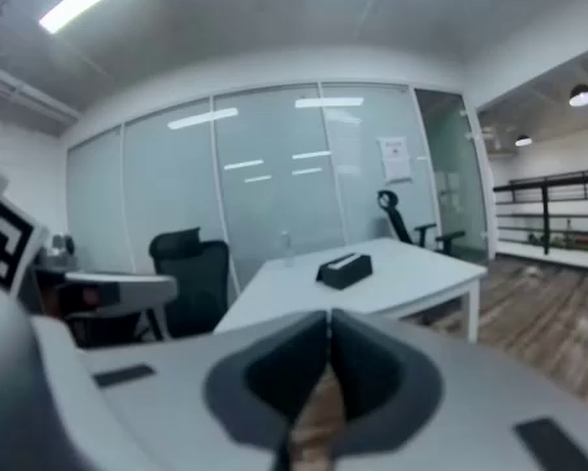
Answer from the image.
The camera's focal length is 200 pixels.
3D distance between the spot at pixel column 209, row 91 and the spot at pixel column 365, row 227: 2.15 meters.
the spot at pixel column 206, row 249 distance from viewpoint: 1.10 meters.
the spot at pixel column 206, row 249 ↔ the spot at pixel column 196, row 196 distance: 0.94 meters.
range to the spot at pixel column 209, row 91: 1.72 meters.
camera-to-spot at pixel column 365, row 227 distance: 1.80 meters.
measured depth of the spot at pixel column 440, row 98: 1.71 meters.
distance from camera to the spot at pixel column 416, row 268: 0.76 meters.
